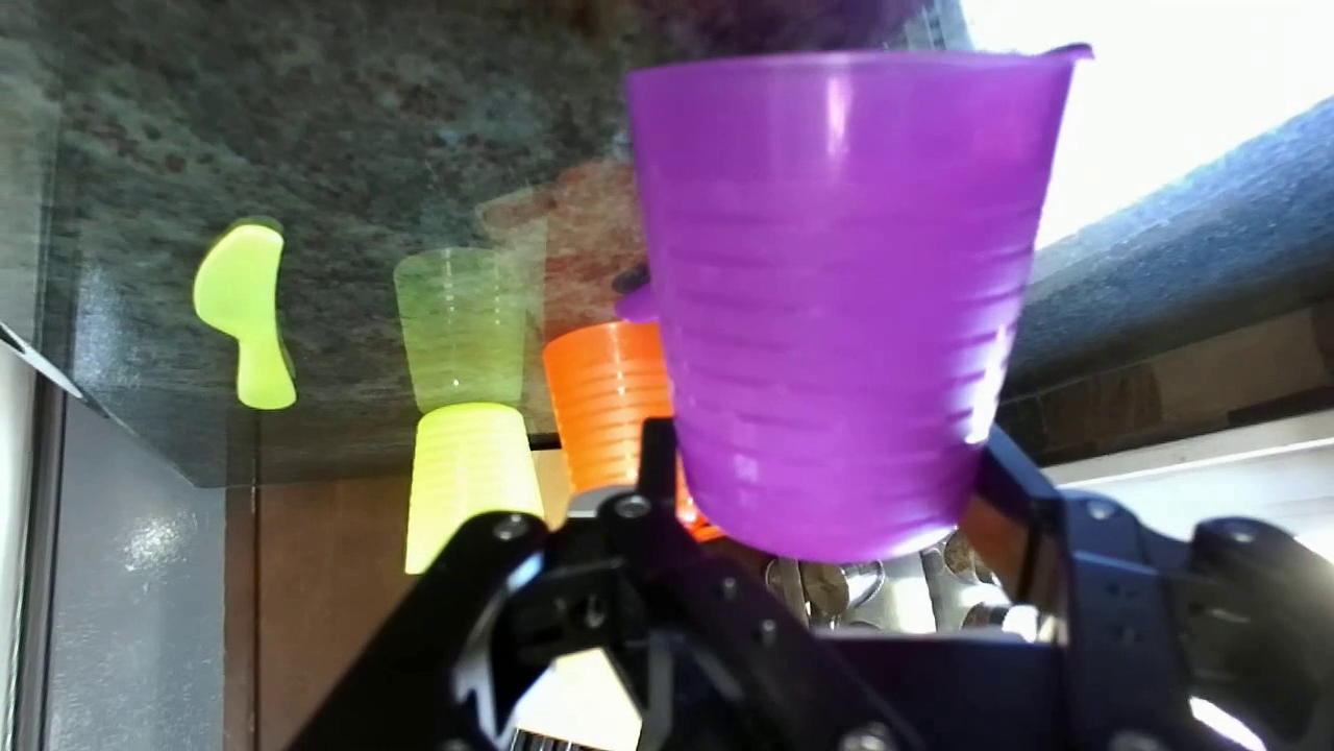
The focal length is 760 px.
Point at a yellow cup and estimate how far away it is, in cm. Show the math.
Location: (474, 476)
Opposite edges: (410, 494), (534, 469)
Size in pixels = sqrt((534 - 410)^2 + (494 - 469)^2) = 126 px
Actual size: about 6.6 cm
Distance = focal length * actual size / size in pixels = 760 * 6.6 / 126 = 39.8 cm
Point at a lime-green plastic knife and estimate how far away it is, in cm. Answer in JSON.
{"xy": [238, 269], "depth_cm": 22.0}
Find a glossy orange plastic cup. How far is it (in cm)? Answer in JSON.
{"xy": [609, 384], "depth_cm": 31.3}
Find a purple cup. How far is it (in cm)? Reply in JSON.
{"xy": [845, 168], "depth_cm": 10.5}
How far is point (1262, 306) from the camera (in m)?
0.438
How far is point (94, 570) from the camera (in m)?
0.559
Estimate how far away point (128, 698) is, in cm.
54.5
